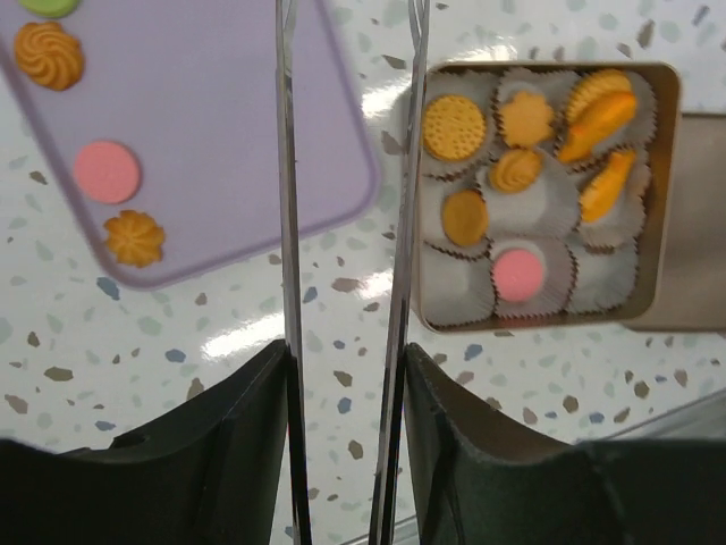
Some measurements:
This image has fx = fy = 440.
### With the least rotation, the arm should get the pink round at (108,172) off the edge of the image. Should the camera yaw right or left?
right

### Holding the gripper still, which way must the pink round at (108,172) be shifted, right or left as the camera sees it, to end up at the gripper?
right

